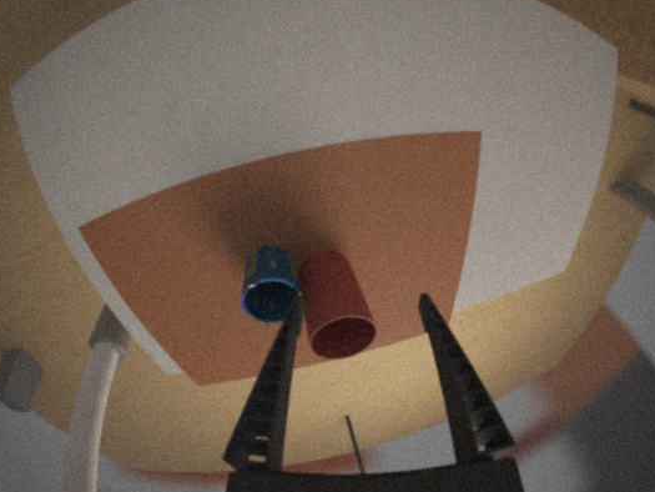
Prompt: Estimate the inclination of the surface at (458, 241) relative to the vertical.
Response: 90°

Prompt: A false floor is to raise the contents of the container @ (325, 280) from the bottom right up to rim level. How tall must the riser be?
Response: 12.8 cm

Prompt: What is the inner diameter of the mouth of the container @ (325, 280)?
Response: 8.2 cm

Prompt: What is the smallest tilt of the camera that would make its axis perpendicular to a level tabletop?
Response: 35°

